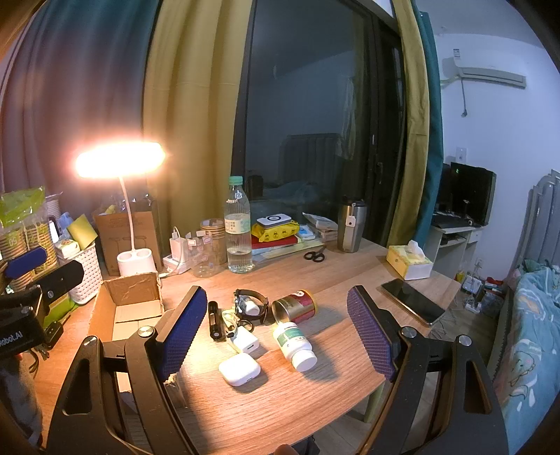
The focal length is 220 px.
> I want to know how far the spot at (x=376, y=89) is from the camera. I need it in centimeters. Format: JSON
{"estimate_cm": 97.7}
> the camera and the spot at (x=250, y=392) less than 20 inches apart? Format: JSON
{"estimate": true}
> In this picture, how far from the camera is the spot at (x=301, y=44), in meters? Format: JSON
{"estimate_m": 0.728}
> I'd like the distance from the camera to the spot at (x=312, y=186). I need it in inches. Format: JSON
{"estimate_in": 39.2}
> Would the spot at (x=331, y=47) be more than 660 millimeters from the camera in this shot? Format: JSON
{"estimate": true}
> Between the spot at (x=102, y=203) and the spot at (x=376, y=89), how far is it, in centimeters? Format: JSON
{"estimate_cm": 140.7}
